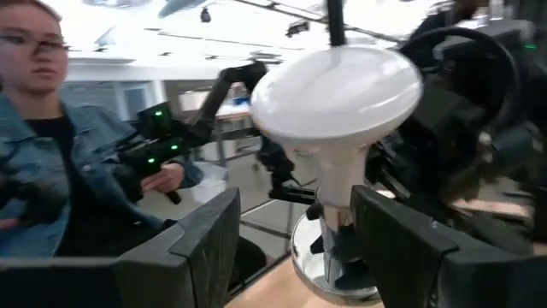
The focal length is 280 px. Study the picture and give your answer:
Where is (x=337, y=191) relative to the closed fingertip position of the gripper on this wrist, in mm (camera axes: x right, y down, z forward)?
(38, 9, 95)

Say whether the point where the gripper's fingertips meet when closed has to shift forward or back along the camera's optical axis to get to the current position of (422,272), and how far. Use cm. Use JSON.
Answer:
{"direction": "back", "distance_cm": 4.3}

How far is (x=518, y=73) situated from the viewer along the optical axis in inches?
8.04

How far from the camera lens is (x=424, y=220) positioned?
7.4 cm

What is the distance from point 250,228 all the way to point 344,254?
9.229ft

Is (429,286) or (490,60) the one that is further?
(490,60)

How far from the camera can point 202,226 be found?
0.071m

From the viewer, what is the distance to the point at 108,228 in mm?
692

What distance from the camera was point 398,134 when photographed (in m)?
0.234

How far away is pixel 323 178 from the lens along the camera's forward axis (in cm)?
20.3

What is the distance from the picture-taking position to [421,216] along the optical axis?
0.076 m

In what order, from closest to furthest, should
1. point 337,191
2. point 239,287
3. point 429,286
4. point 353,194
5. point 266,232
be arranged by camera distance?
point 429,286 → point 353,194 → point 337,191 → point 239,287 → point 266,232

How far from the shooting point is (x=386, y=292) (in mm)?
83

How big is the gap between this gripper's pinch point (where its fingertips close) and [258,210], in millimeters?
3422

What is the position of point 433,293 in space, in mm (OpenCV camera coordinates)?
(37, 32, 62)

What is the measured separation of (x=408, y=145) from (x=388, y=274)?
176mm

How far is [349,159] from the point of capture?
187 millimetres

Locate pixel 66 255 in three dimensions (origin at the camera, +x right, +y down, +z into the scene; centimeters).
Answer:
(-45.9, 22.8, 61.6)

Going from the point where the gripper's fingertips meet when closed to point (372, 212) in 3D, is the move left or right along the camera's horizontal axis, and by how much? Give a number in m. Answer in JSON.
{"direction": "right", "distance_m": 0.022}

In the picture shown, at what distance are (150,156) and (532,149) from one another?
63.3 centimetres

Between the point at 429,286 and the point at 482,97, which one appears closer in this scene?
the point at 429,286

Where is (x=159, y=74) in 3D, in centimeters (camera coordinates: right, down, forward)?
(-176.8, -127.3, 439.2)

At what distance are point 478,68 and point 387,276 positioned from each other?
0.706ft

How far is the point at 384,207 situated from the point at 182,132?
58.9 cm

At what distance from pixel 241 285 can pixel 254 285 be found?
21mm

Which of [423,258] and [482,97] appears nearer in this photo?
[423,258]

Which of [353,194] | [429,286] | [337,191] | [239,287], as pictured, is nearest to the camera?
[429,286]
